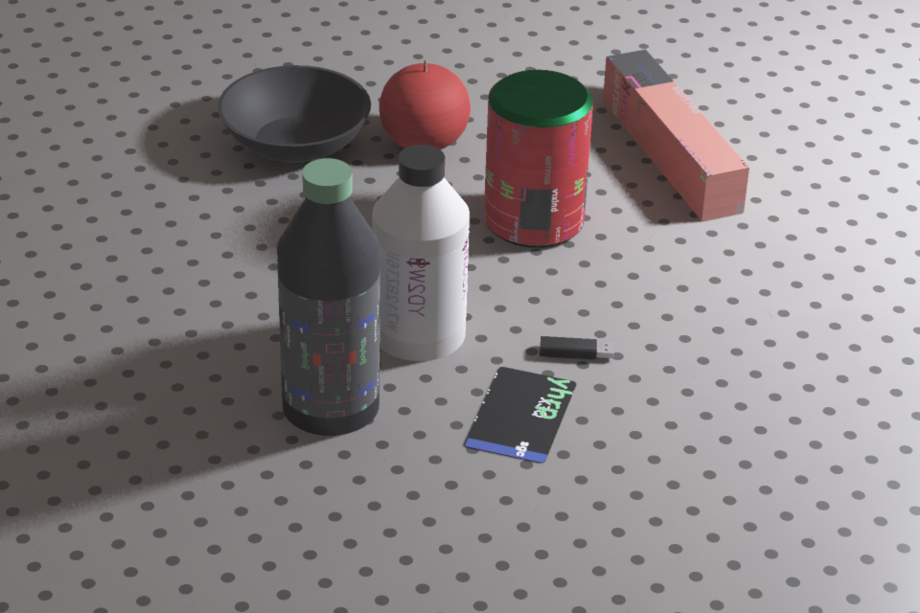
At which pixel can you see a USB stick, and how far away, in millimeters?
(575, 348), 1445 millimeters

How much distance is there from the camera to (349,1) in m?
1.835

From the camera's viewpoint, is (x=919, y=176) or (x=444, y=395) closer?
(x=444, y=395)

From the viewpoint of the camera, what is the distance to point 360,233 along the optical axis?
1.312m

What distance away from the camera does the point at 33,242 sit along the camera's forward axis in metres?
1.542

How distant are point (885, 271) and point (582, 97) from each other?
0.830 ft

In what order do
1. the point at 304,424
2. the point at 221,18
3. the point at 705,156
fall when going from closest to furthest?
the point at 304,424
the point at 705,156
the point at 221,18

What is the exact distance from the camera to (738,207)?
62.54 inches

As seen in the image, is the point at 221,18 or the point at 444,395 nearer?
the point at 444,395

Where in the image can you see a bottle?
(329, 307)

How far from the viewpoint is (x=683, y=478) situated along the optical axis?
1.357 meters

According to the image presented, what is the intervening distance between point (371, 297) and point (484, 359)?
14.2cm

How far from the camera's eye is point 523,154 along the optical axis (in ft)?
4.926

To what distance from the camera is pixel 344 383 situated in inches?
53.43

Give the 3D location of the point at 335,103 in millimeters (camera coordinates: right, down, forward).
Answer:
(-97, -158, 1673)

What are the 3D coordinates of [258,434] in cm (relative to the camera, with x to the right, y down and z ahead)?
(-13.0, 8.2, 138.1)

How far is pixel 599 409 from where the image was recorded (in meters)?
1.409

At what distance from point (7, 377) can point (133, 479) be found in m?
0.137

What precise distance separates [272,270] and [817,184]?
42.3 centimetres
